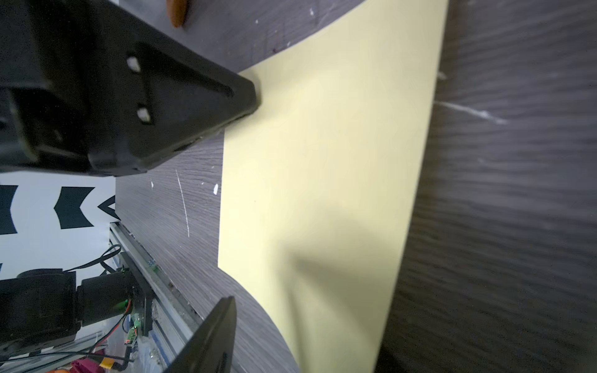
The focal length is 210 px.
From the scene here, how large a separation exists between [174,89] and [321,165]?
3.07 inches

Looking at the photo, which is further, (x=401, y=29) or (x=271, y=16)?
(x=271, y=16)

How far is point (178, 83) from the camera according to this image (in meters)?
0.10

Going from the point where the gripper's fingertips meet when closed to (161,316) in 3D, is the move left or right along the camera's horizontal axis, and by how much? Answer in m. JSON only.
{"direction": "left", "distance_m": 0.050}

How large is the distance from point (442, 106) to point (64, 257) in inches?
30.72

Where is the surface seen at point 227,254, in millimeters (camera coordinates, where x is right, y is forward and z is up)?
(-48, 160, -47)

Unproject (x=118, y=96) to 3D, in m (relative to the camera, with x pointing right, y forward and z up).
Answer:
(-0.069, 0.085, 0.035)

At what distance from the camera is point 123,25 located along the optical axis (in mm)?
86

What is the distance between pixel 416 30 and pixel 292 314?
4.98 inches

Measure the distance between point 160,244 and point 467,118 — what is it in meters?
0.33

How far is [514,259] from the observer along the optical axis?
0.06 meters

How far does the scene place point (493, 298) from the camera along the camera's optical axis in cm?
6.2

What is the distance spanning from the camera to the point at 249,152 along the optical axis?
132 mm

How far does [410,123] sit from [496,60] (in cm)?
2.6

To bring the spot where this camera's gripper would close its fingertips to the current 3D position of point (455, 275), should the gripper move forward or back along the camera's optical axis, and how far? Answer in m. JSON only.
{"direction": "back", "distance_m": 0.027}

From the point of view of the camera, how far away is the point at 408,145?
0.234ft

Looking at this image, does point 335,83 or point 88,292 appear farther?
point 88,292

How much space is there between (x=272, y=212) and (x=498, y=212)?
0.296 feet

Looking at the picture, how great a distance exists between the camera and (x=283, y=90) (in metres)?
0.11

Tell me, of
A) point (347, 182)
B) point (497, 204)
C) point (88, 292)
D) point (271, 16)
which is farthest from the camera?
point (88, 292)

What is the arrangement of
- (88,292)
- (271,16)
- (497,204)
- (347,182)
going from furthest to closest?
(88,292), (271,16), (347,182), (497,204)

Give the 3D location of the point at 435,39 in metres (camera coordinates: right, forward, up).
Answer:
(0.048, 0.068, 0.046)

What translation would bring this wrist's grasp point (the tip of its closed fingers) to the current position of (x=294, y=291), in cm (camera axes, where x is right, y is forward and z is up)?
(0.2, 1.4, 0.0)

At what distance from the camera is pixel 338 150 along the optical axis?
8.6 cm

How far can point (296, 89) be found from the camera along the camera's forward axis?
0.10 m

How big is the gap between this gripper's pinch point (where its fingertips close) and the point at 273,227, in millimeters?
38

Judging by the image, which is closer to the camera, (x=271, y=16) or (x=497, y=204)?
(x=497, y=204)
